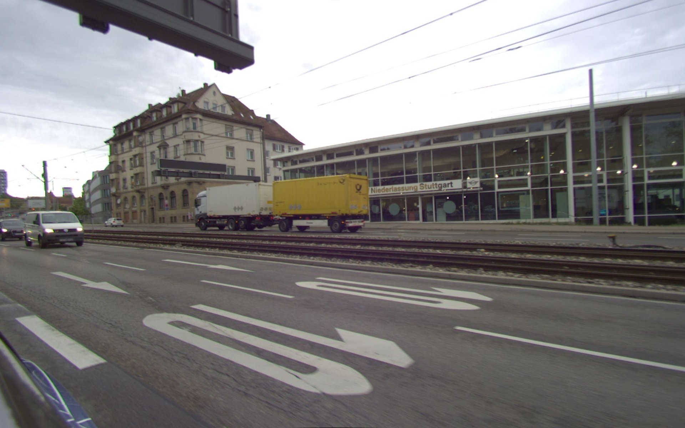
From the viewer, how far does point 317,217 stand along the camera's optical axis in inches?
1018

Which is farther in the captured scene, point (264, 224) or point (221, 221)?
point (221, 221)

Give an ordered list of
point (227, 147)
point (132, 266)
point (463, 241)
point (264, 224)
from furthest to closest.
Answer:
1. point (227, 147)
2. point (264, 224)
3. point (463, 241)
4. point (132, 266)

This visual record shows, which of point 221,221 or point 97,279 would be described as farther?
point 221,221

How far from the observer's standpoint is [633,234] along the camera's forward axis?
19.6 meters

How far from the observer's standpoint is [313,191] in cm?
2581

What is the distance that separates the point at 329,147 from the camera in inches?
1465

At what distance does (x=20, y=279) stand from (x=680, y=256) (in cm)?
1751

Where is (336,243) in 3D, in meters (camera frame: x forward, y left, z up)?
(16.58, 0.00, -1.39)

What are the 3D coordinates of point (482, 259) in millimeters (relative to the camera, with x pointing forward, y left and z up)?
(10133, -4135, -1293)

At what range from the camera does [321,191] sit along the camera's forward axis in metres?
25.4

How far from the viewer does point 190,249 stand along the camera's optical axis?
658 inches

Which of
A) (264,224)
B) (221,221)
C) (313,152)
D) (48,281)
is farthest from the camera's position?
(313,152)

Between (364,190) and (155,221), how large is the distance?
47.7 metres

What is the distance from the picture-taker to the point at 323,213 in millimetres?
25198

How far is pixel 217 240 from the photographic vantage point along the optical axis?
2161cm

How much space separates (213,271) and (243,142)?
5285 cm

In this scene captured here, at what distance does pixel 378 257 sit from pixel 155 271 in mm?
6834

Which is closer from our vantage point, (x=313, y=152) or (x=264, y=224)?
(x=264, y=224)

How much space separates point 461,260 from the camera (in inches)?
399

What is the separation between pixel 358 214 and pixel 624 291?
695 inches

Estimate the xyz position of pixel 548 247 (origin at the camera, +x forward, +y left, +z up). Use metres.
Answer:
(12.93, -7.68, -1.22)

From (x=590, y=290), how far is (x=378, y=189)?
62.5ft
